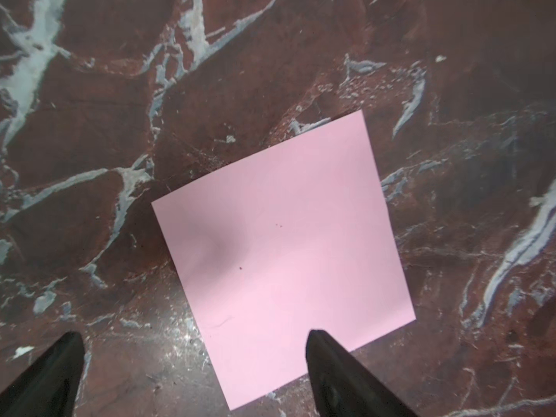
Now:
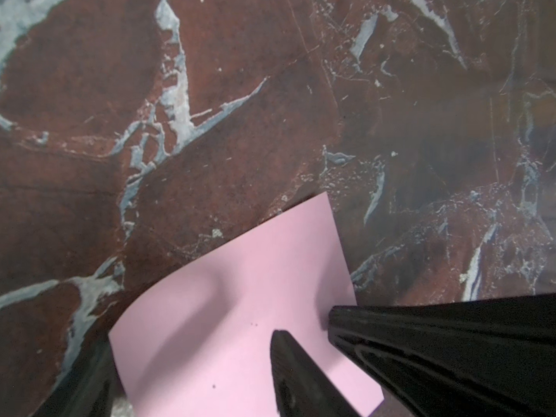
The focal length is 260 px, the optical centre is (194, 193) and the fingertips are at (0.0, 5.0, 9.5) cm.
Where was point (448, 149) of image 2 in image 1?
[528, 49]
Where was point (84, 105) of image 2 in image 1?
[118, 34]
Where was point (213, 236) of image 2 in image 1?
[227, 142]
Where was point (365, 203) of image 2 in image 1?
[396, 114]
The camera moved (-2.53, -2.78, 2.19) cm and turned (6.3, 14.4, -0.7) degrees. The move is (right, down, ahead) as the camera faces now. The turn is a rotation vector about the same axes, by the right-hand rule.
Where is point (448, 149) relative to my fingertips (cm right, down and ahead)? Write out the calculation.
In image 1: (528, 49)
Lens distortion: small
Without the rotation = (528, 49) rotated by (-6.3, -14.4, 0.7) degrees = (387, 113)
Shift in x = 387 - 448 = -61 px
Pixels from centre = 387 - 194 = 193 px
Depth = (focal length · move right - pixels from centre · move ahead) / shift = (260 · (-2.53) - 193 · 2.19) / (-61) = (-657.8 - 422.67) / (-61) = -1080.47 / (-61) = 17.7 cm
Right of the camera = (x - centre x) · depth / focal length = (448 - 194) · 17.7 / 260 = 17.3 cm
Down from the camera = (y - centre y) · depth / focal length = (149 - 193) · 17.7 / 260 = -3.0 cm
From the fingertips = (right, down, depth) - fingertips = (17.3, -3.0, 17.7) - (0.0, 5.0, 9.5) = (17.3, -8.0, 8.2) cm
Is that point where the fingertips would close? no
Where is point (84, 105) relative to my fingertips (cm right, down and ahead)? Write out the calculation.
In image 1: (118, 34)
Lens distortion: small, but non-square pixels can throw off triangulation
Depth by eye ≈ 9.8 cm
Right of the camera ≈ -4.1 cm
Down from the camera ≈ -3.1 cm
From the fingertips = (right, down, depth) - fingertips = (-4.1, -3.1, 9.8) - (0.0, 5.0, 9.5) = (-4.1, -8.1, 0.3) cm
Is that point where the fingertips would close? no
